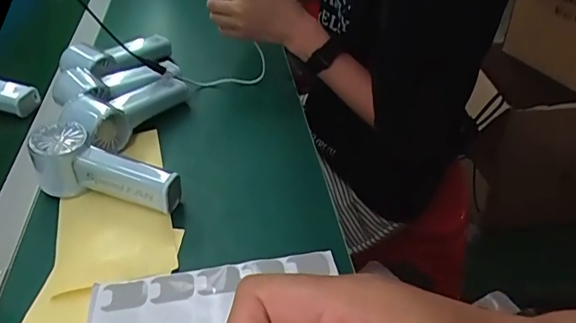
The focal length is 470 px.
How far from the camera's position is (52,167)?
1.513 ft

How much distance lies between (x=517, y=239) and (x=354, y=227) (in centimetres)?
69.9

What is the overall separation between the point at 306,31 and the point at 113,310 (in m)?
0.367

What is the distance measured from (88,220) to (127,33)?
89.3 cm

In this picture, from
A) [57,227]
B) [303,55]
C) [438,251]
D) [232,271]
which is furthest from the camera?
[438,251]

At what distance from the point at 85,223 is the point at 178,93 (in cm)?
20.5

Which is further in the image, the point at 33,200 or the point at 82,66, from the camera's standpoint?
the point at 82,66

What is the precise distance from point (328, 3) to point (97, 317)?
0.529 m

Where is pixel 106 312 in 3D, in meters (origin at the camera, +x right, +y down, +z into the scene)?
(-0.138, 0.115, 0.361)

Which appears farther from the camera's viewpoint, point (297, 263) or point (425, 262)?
point (425, 262)

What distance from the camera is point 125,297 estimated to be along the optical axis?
1.221ft

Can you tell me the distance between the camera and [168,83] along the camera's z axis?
594 mm

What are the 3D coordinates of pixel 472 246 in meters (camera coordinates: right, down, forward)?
(0.464, 0.214, 1.188)

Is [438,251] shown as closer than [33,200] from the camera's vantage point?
No

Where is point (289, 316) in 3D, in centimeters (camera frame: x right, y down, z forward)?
(0.0, 5.1, 15.5)

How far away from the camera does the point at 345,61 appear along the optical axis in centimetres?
59.2

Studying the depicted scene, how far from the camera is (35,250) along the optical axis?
0.428 meters

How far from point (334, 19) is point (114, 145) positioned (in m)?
0.374

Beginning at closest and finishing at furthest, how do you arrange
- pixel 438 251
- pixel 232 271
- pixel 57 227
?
pixel 232 271 < pixel 57 227 < pixel 438 251

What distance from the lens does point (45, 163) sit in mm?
459

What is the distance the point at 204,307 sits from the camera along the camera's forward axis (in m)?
0.366

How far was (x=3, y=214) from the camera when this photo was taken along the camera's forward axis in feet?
1.543

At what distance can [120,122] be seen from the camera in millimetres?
520
